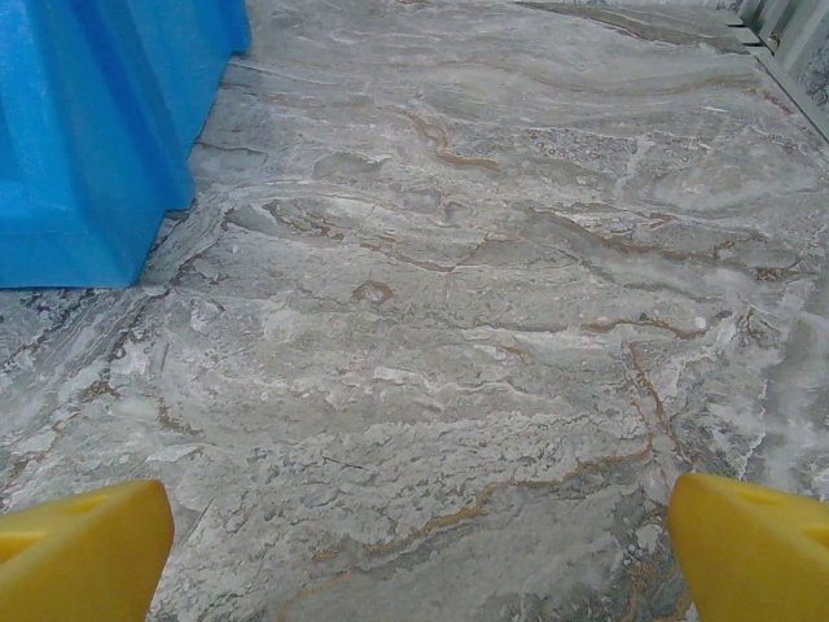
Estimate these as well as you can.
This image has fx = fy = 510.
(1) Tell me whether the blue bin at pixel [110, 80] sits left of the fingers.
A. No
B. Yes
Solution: B
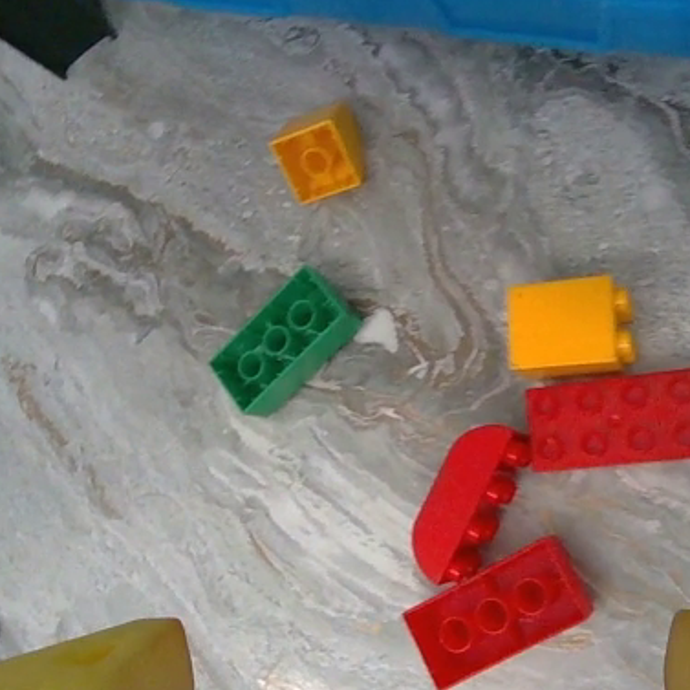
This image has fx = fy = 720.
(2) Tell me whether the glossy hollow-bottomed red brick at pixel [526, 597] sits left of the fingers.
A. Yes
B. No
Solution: B
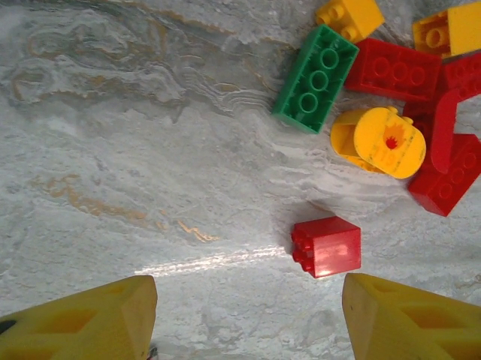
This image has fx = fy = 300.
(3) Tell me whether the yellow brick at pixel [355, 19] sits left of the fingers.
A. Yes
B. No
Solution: B
